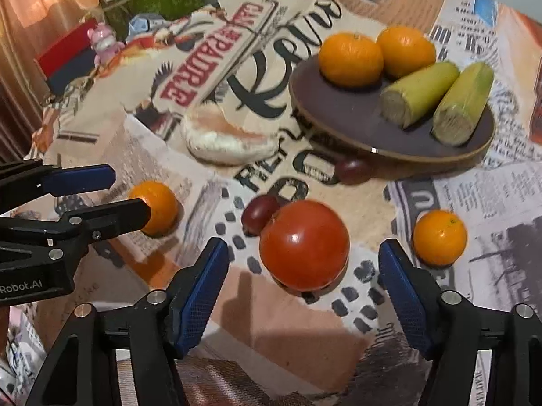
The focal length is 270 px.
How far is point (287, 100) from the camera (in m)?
0.24
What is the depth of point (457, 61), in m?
0.28
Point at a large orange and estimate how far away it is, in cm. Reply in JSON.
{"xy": [155, 194], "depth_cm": 16.2}
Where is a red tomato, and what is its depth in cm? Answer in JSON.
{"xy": [303, 245], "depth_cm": 12.3}
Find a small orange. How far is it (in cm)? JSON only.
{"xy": [440, 235], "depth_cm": 13.5}
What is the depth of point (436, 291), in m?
0.08
